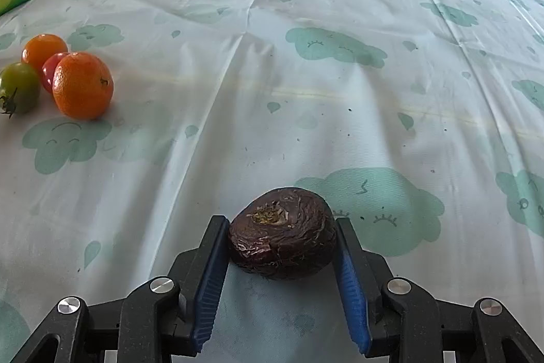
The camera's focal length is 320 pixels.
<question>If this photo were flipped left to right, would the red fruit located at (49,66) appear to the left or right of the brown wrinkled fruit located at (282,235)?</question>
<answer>right</answer>
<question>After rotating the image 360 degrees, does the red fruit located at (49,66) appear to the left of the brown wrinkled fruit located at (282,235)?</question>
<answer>yes</answer>
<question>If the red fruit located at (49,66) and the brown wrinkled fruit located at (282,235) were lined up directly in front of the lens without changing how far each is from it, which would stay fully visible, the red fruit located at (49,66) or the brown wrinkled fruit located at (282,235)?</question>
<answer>the brown wrinkled fruit</answer>
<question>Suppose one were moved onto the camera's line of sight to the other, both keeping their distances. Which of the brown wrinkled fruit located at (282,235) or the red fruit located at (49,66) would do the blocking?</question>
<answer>the brown wrinkled fruit</answer>
